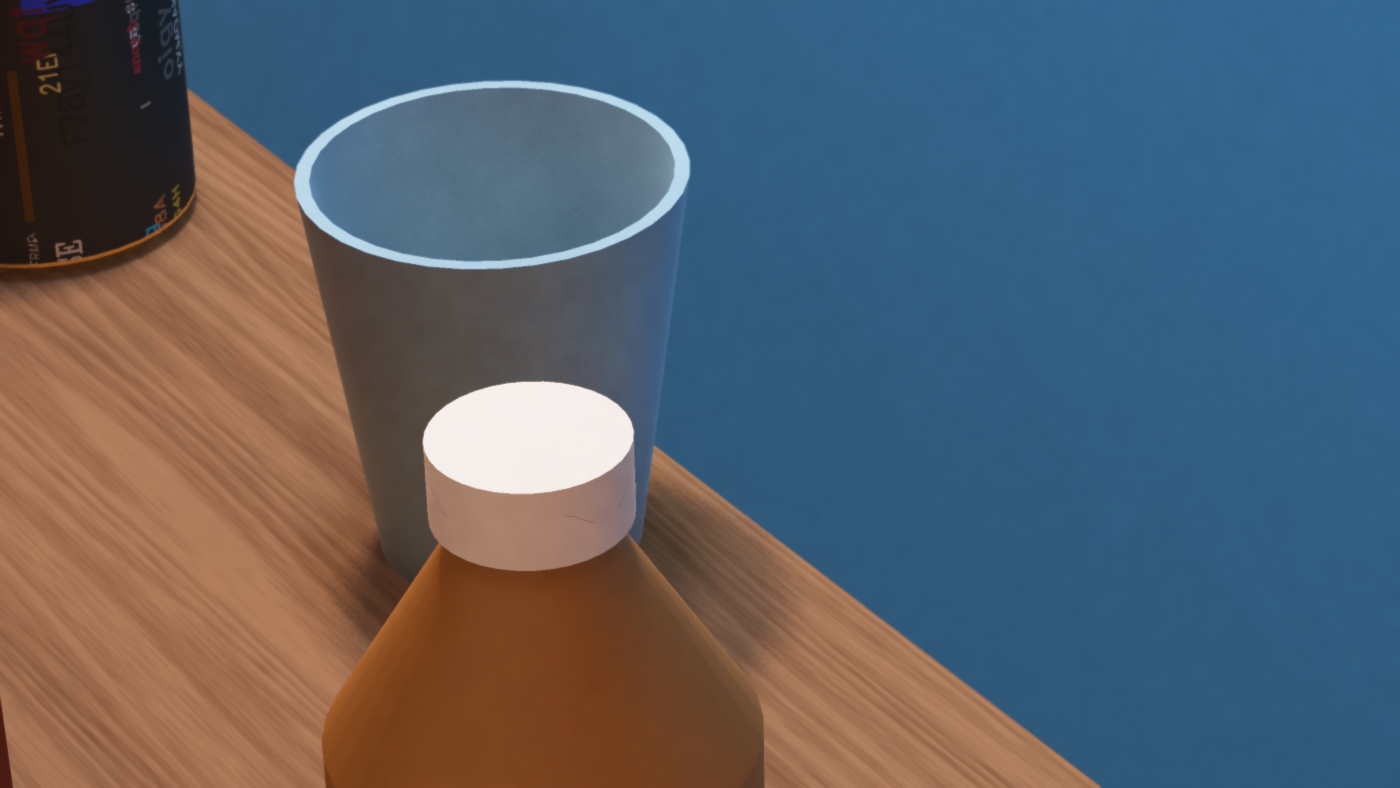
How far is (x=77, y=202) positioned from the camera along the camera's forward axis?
3.073 ft

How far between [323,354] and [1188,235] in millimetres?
305

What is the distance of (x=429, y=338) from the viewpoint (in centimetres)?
78.2

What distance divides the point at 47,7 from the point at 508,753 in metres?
0.40

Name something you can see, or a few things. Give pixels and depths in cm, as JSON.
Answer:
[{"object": "cup", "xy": [490, 315], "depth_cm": 77.6}]

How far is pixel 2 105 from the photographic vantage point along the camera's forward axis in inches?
36.22

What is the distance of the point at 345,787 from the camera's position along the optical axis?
576 millimetres

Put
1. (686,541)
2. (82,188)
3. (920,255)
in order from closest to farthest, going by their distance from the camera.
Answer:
1. (686,541)
2. (82,188)
3. (920,255)

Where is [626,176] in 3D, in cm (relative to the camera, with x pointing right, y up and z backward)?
(-1.5, 4.6, -82.9)

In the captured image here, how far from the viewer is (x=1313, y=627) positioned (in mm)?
1126

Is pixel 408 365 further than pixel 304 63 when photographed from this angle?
No

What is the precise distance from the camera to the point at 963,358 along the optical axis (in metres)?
1.24

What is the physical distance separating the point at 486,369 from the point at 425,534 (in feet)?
0.16

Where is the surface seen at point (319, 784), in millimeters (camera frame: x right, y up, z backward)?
(-75, -77, -773)

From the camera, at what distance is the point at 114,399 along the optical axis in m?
0.90

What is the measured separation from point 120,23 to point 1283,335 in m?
0.35

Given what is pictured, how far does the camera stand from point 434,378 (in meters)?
0.79

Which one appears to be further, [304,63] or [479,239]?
[304,63]
